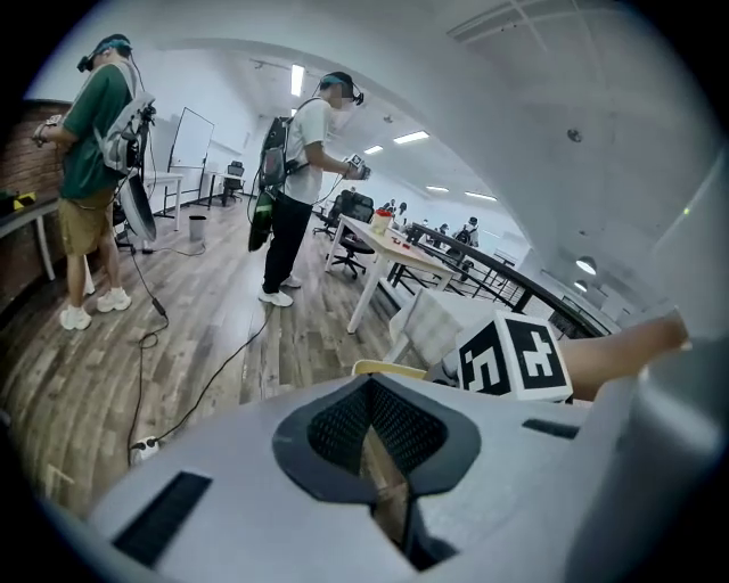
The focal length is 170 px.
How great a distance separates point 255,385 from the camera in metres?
0.71

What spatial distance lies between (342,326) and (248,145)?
7105 mm

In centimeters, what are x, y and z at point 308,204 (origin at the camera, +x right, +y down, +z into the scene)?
(-38.1, -54.5, 101.6)

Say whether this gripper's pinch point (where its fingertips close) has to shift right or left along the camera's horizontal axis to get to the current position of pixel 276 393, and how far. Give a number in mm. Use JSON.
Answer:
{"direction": "left", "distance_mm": 462}

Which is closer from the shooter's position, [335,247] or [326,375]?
[326,375]

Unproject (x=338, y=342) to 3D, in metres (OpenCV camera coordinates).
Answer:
(-0.208, 0.391, 1.221)

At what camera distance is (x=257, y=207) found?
2.917 ft

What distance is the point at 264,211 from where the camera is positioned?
3.019 ft

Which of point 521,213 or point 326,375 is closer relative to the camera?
point 326,375

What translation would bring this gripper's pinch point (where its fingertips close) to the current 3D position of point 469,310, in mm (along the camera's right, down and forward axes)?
(358, 24, 454)

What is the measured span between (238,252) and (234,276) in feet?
1.91

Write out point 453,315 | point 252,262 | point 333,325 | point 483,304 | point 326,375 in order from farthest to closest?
point 252,262 → point 333,325 → point 326,375 → point 483,304 → point 453,315

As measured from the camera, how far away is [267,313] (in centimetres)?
116.6

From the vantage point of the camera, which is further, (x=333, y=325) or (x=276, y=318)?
(x=333, y=325)

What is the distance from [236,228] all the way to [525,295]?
371.6cm

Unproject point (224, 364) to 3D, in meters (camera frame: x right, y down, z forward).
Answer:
(-0.749, 0.401, 0.714)

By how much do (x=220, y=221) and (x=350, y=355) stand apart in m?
3.17

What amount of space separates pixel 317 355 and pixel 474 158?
3.10m

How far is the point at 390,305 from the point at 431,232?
1011mm

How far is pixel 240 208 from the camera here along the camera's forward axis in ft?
11.46

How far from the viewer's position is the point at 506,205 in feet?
8.71

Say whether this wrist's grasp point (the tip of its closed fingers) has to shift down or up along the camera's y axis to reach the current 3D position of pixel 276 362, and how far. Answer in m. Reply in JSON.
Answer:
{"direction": "down", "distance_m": 0.370}

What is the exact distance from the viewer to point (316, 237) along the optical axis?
3.50 metres

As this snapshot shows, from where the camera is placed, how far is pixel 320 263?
236.6cm

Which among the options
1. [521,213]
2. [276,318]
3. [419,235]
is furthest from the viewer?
[521,213]

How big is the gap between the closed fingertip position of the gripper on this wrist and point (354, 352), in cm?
116.6

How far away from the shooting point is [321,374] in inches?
37.06
